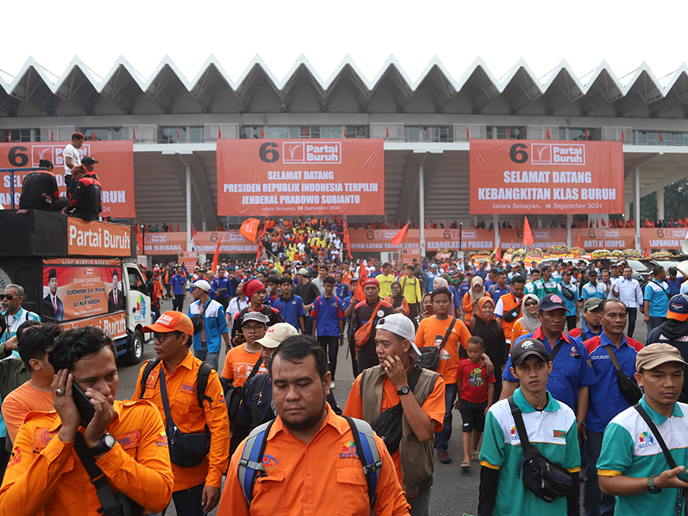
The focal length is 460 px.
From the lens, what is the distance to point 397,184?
32.5m

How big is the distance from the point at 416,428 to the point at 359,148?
24340mm

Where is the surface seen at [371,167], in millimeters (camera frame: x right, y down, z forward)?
(1544, -5072, 25588)

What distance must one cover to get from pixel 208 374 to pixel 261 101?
105 feet

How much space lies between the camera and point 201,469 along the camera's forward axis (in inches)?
109

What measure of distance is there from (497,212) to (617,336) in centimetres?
2416

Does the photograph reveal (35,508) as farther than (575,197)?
No

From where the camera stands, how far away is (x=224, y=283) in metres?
9.75

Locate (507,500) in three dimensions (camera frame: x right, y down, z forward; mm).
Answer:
(804, 1197, 2243)

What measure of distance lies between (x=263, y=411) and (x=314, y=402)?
4.03ft

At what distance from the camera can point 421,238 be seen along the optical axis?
27.0m

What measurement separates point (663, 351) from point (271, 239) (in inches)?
829

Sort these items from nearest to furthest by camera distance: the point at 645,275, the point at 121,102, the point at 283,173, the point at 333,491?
1. the point at 333,491
2. the point at 645,275
3. the point at 283,173
4. the point at 121,102

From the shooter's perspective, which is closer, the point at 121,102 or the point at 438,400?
the point at 438,400

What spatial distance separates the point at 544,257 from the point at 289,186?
45.4 feet

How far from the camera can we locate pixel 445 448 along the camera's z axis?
4.63 m

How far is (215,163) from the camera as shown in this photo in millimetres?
30247

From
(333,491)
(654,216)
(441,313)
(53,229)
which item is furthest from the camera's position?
(654,216)

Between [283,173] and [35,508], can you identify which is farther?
[283,173]

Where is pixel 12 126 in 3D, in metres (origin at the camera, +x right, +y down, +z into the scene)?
(-23.25, -9.20, 31.98)

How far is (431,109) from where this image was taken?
3276 centimetres

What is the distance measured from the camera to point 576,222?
30.9 m

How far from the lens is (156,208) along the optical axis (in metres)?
33.0
